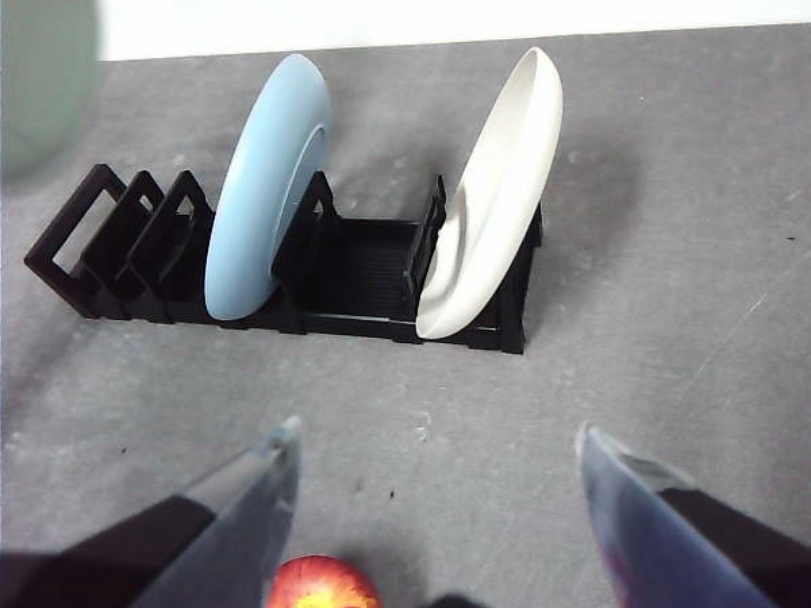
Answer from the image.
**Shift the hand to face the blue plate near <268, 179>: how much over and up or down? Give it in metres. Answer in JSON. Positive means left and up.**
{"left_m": 0.104, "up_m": 0.021}

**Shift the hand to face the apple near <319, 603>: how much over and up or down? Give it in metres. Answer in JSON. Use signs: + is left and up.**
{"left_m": 0.063, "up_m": -0.175}

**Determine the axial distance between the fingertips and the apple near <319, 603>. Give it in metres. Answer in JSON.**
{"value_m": 0.125}

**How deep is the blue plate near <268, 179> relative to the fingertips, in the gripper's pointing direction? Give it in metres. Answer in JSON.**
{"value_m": 0.256}

